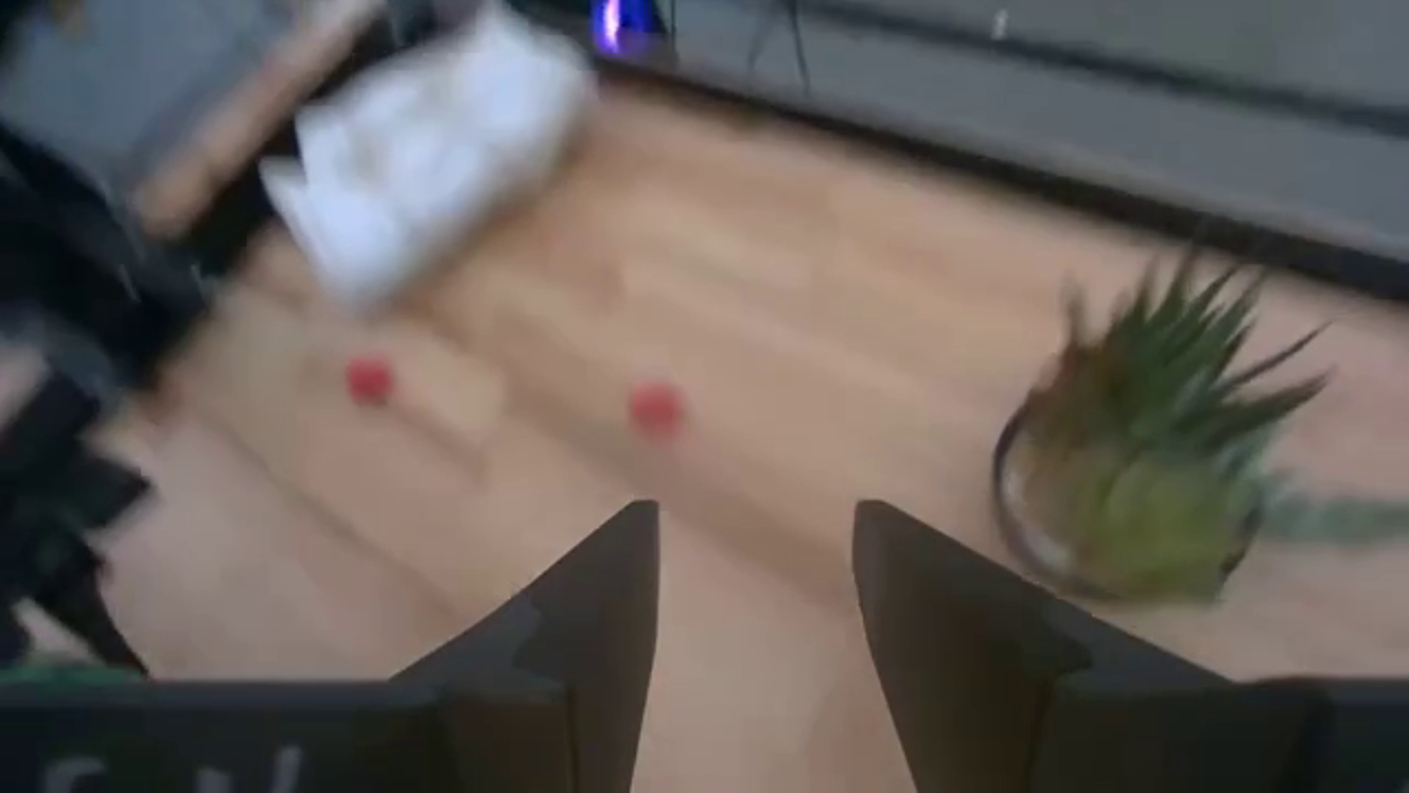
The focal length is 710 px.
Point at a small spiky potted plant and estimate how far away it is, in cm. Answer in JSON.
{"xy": [1137, 485], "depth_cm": 28.2}
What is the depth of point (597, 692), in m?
0.063
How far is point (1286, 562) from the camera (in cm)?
32.5
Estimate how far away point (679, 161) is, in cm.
52.1
